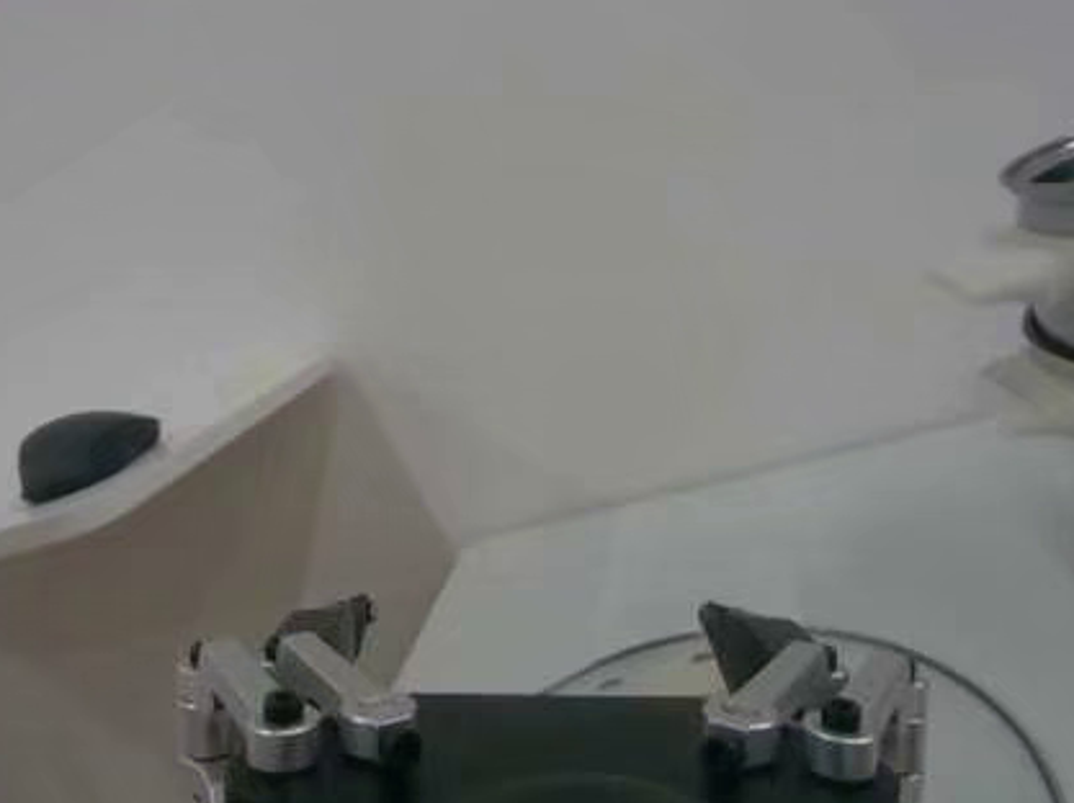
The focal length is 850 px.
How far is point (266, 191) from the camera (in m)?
0.72
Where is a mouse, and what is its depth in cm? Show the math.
Position in the image: (86, 443)
Edge pixels: (18, 473), (158, 420)
Size in the image = sqrt((158 - 18)^2 + (473 - 420)^2) = 150 px
Real size: about 8.9 cm
Depth = focal length * real size / size in the image = 850 * 8.9 / 150 = 50.4 cm
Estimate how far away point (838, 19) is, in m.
0.61
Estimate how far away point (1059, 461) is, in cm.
56.9
